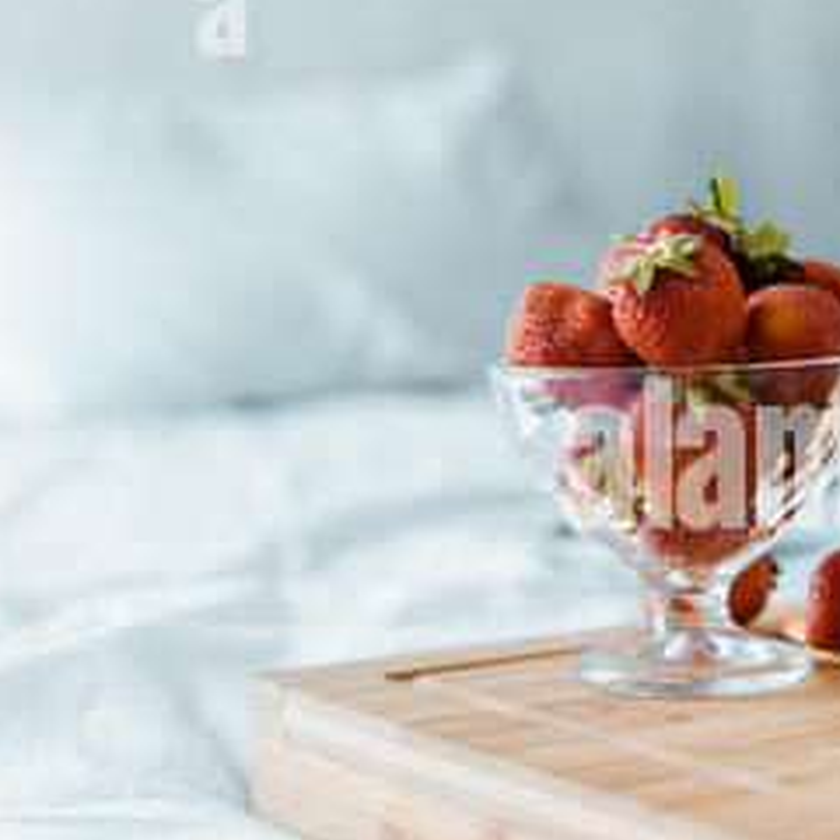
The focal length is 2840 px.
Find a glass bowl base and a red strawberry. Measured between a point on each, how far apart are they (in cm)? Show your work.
Glass bowl base: at (694, 666), depth ≈ 80.3 cm
Red strawberry: at (677, 302), depth ≈ 73.9 cm
Offset in the image plane ≈ 9.8 cm
Depth offset = 80.3 - 73.9 = 6.4 cm
Distance = √(offset in the image plane² + depth offset²) = √(9.8² + 6.4²) = 11.7 cm
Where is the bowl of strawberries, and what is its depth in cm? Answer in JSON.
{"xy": [687, 425], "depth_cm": 74.3}
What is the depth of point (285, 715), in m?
0.79
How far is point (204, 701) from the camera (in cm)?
88.9
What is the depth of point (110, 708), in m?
0.87
